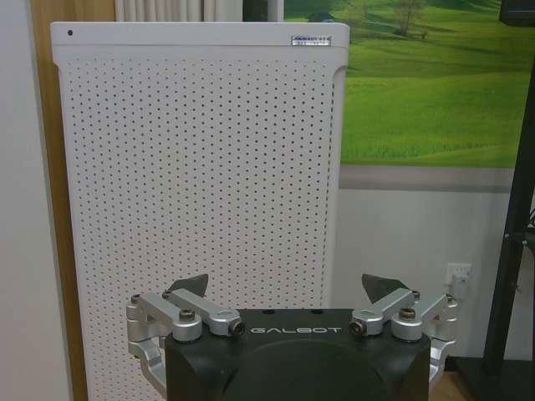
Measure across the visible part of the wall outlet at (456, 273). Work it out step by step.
Physical size ≈ 8.4 cm
Opposite edges: (446, 273), (470, 274)
Apparent size = √((470 - 446)² + (274 - 273)²) = 24 px
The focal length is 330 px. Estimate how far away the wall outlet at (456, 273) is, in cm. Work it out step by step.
Depth = focal length × physical size / apparent size = 330 × 8.4 / 24 = 115.5 cm
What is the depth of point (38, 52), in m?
0.658
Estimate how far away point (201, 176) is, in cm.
64.1
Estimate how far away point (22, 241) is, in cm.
72.2
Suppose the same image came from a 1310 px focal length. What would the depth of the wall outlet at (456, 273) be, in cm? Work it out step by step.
Depth = focal length × physical size / apparent size = 1310 × 8.4 / 24 = 458.5 cm
